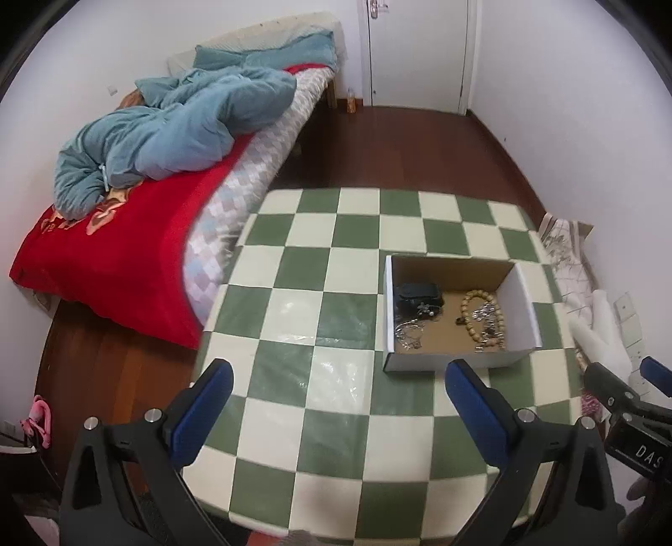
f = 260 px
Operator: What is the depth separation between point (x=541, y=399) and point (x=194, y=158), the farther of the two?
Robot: My estimate is 0.225 meters.
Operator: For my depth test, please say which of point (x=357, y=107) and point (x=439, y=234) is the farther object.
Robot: That would be point (x=357, y=107).
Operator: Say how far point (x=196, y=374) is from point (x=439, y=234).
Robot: roughly 0.442 meters
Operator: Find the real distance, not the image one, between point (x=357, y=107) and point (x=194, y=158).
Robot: Estimated: 2.001 meters.
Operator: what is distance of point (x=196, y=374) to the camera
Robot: That's 0.308 meters.
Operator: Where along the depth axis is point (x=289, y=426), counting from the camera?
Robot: Roughly 0.269 meters from the viewpoint.
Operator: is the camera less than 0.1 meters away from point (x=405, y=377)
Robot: No
